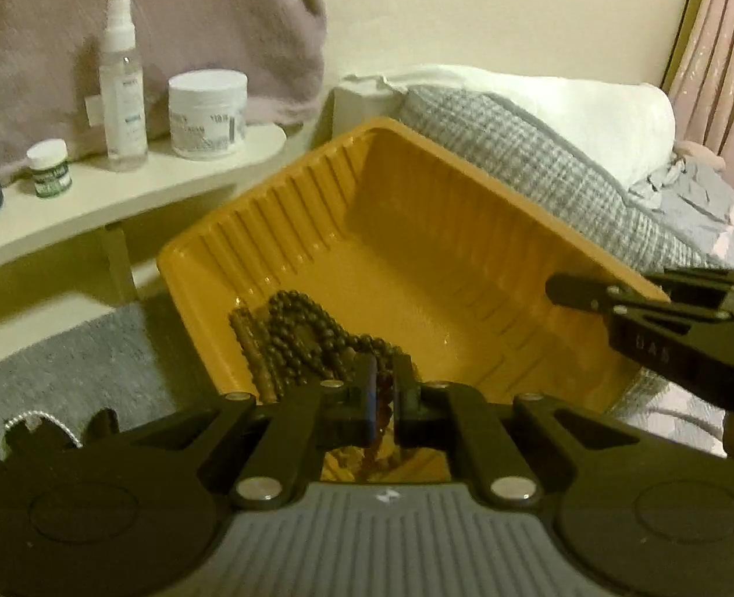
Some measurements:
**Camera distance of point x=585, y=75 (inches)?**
35.8 in

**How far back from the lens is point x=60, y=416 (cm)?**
22.6 cm

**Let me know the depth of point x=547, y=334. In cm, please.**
26.9 cm

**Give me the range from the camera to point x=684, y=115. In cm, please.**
139.9 cm

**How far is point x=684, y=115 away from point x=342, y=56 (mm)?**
1782 mm

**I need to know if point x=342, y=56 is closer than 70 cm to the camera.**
yes

